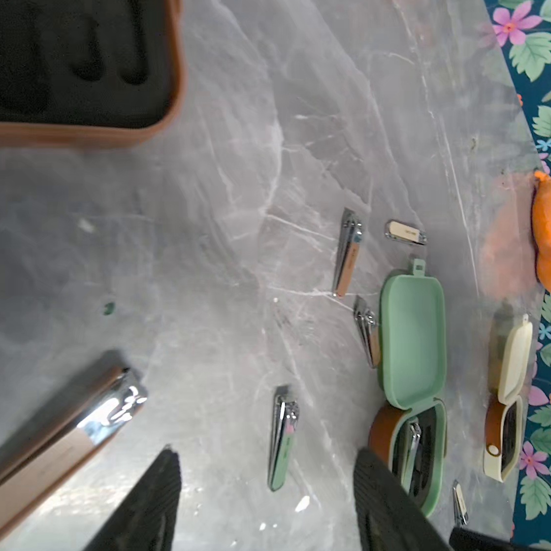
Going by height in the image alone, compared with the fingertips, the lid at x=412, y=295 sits higher.
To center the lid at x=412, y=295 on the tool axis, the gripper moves 129 mm right and 63 mm down.
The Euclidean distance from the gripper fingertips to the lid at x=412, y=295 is 250 mm.
